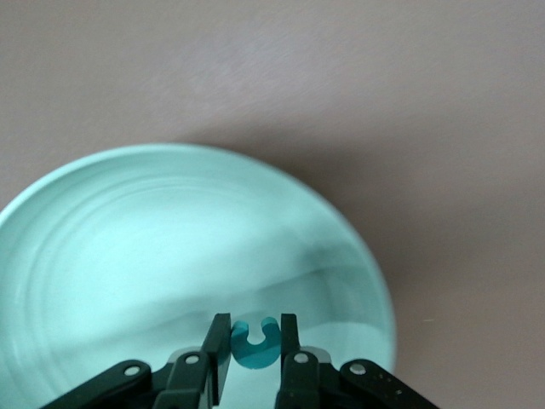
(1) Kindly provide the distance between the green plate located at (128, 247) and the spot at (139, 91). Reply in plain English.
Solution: I'd say 2.9 in.
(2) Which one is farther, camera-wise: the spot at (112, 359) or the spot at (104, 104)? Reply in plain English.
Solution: The spot at (112, 359), by depth.
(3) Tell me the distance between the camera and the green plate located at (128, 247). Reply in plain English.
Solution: The green plate located at (128, 247) sits about 6.2 in away.
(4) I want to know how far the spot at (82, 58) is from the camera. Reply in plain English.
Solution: 5.7 in, roughly.
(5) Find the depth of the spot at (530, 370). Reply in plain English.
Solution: It's about 7.4 in away.
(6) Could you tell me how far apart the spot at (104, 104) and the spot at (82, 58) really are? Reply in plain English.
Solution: Around 0.8 in.
